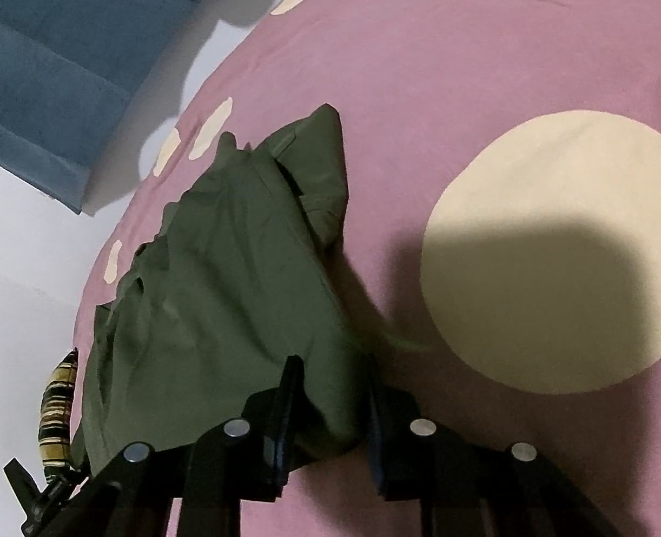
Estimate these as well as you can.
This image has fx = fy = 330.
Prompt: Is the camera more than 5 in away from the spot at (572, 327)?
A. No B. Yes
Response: A

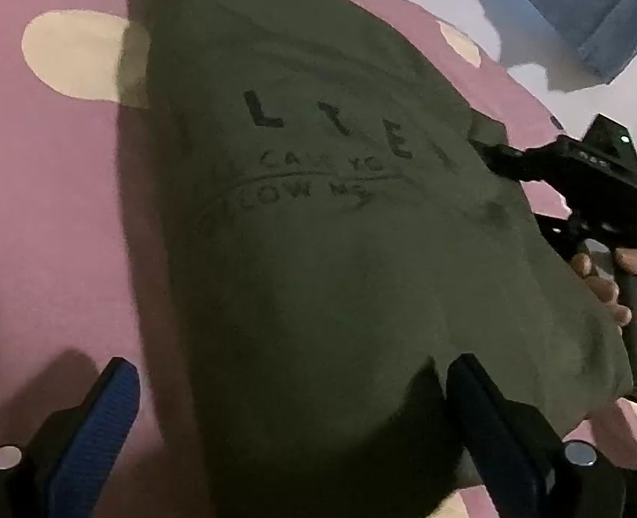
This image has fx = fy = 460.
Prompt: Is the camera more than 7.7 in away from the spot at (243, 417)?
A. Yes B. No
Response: B

